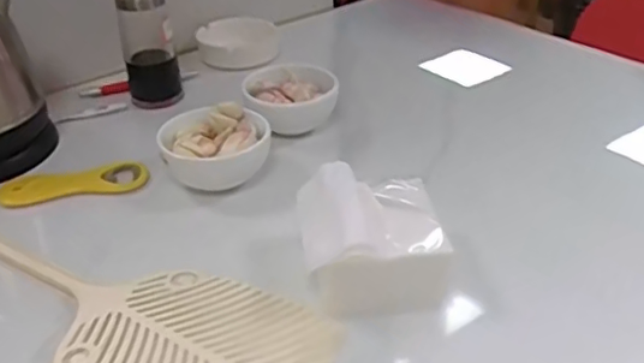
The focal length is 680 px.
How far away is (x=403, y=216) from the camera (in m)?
0.485

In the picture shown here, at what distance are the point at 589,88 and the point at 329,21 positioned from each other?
15.80 inches

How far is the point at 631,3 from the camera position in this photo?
0.928 meters

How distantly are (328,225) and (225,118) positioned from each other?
196 millimetres

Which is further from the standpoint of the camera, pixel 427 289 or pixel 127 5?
pixel 127 5

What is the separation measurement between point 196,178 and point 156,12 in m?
0.234

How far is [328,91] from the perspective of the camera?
0.667 metres

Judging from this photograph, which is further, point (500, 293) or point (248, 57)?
point (248, 57)

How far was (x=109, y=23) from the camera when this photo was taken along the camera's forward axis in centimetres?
78.2

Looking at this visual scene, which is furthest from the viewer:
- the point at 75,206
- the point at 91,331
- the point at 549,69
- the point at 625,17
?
the point at 625,17

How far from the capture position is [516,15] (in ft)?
8.395

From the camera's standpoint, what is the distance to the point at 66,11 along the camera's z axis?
2.341 ft

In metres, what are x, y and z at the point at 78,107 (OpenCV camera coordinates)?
(-0.280, -0.085, 0.780)

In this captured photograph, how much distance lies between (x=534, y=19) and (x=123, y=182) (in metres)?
2.252

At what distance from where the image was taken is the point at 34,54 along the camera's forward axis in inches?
27.39

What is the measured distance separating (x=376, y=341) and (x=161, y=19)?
1.473 feet

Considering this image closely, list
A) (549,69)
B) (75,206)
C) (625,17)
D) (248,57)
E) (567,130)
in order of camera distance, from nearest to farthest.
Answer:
1. (75,206)
2. (567,130)
3. (549,69)
4. (248,57)
5. (625,17)

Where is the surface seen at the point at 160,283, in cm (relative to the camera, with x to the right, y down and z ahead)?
(-11.9, 7.5, 49.9)

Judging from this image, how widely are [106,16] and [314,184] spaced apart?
0.408m

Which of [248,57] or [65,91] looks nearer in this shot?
[65,91]

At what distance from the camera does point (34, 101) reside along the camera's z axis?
66.0 cm

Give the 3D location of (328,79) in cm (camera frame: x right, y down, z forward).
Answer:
(0.7, -10.3, 68.8)

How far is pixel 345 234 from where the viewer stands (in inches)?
17.37
